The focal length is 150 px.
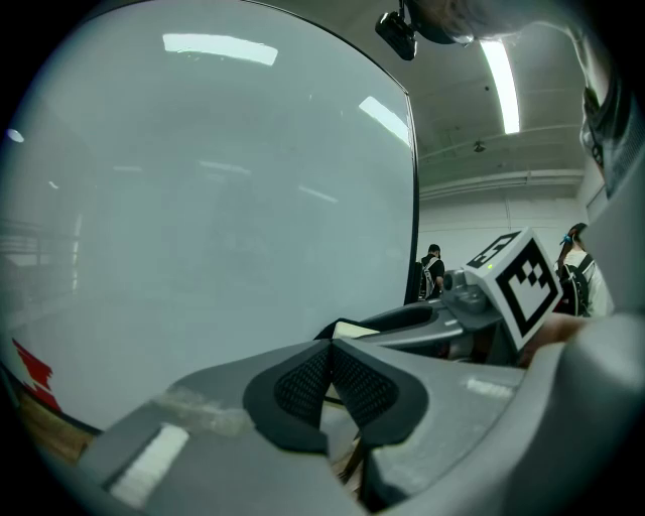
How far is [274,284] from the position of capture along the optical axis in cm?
15.2

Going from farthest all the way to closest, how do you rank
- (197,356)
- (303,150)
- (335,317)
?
1. (335,317)
2. (303,150)
3. (197,356)

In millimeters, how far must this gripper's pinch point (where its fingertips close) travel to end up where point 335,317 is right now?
87

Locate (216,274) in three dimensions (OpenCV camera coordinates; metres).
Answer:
(-0.101, 0.013, 0.123)

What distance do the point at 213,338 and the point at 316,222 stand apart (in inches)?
6.54

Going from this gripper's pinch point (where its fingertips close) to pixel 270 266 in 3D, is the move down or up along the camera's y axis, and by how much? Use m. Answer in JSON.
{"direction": "up", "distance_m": 0.047}

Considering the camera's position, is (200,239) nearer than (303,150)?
Yes

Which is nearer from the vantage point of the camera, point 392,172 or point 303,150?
point 303,150

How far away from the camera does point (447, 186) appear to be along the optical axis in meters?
2.297

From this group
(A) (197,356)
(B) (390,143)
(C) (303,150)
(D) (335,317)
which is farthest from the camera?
(B) (390,143)

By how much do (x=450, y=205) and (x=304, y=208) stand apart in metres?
3.469

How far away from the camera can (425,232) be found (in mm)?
2800

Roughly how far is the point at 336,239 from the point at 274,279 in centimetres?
8.8

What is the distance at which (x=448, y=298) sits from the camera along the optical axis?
0.124 meters

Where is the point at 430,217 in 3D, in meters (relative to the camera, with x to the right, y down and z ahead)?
(2.181, -0.904, 2.729)

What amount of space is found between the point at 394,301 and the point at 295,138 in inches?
11.54

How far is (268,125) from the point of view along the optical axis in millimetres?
134

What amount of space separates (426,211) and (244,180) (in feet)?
11.867

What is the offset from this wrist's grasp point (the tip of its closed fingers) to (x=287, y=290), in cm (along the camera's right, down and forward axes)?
(-4.9, -2.1, 5.0)

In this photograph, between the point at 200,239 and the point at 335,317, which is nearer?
the point at 200,239

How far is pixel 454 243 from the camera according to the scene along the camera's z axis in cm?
230.4

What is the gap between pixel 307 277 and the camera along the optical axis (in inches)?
6.73

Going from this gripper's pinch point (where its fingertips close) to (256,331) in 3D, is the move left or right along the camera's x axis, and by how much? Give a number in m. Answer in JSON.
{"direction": "left", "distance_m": 0.080}

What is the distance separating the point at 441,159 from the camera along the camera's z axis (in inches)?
85.06

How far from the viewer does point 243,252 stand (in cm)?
13.5

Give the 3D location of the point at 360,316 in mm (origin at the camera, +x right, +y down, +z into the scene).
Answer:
(52, 84, 216)

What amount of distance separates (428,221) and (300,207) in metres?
3.470
